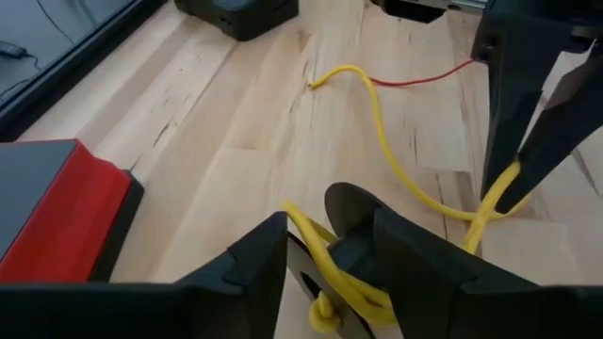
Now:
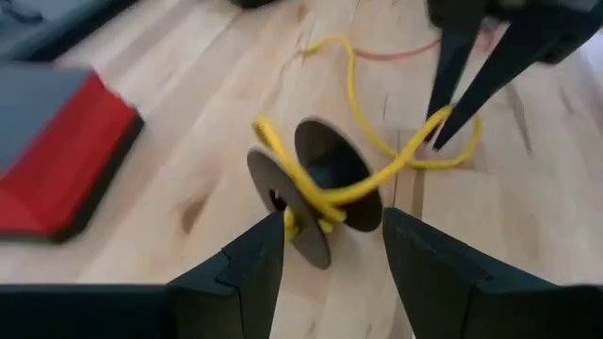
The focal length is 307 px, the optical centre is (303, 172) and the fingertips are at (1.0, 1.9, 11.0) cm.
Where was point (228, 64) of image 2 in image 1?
[231, 106]
